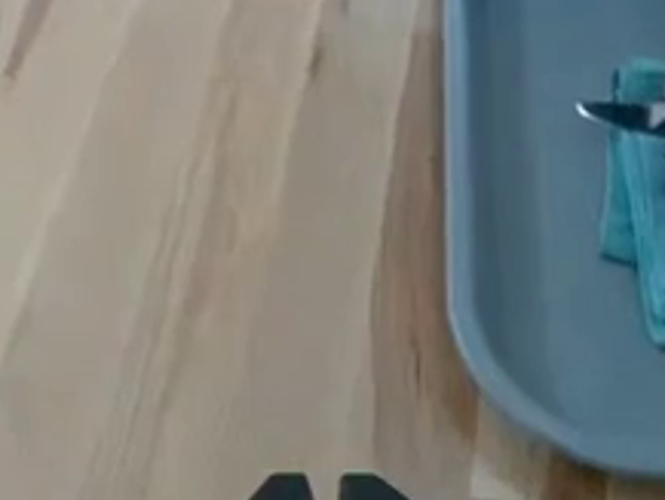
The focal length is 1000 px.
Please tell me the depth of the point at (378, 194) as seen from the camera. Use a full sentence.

Measured from the camera, the point at (378, 194) is 0.412 m away.

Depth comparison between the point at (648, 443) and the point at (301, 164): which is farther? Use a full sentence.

Checking the point at (648, 443) against the point at (301, 164), the farther from the camera turns out to be the point at (301, 164).

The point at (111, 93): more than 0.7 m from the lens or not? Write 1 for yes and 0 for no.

0

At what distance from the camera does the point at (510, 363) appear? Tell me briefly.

The point at (510, 363) sits 0.358 m from the camera.

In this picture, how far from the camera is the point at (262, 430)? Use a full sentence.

Judging by eye, the point at (262, 430) is 0.346 m from the camera.

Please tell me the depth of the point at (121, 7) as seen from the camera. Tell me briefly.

The point at (121, 7) is at a depth of 0.490 m.

